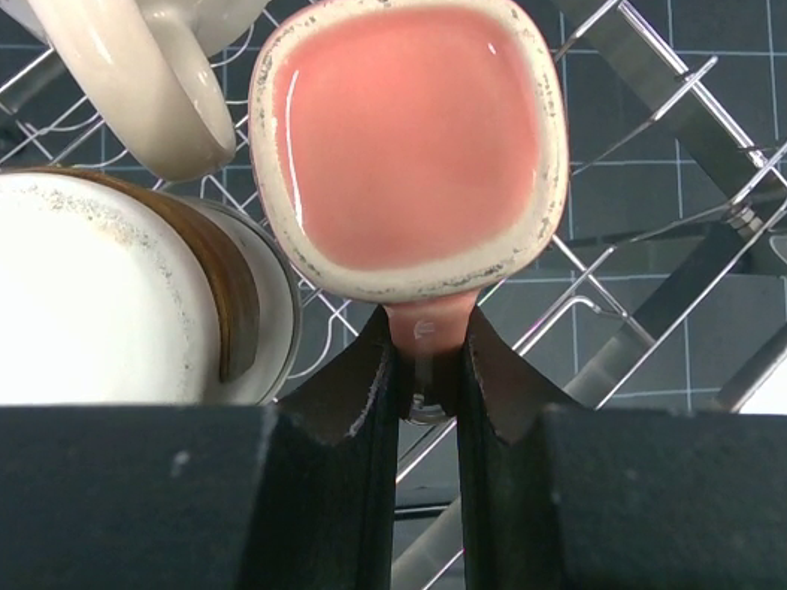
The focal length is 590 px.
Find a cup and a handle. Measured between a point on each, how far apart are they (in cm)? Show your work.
Cup: pixel (411, 138), depth ~ 8.2 cm
Handle: pixel (142, 69), depth ~ 11.7 cm
Offset across the image ~ 5.9 cm
Depth offset = 11.7 - 8.2 = 3.5 cm
Straight-line distance = sqrt(offset across the image**2 + depth offset**2) = sqrt(5.9**2 + 3.5**2) = 6.9 cm
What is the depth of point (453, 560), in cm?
17.3
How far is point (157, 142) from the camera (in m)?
0.13
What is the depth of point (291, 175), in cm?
8.2
